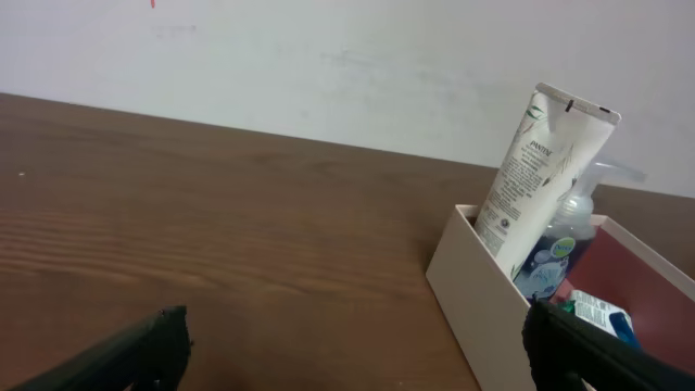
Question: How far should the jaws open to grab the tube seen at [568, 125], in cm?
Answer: 5.4 centimeters

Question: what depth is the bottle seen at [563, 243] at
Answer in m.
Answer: 0.314 meters

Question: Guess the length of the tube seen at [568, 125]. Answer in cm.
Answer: 12.7 centimeters

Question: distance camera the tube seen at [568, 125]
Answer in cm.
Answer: 24.4 centimeters

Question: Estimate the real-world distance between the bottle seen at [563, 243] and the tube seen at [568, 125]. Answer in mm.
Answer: 122 millimeters

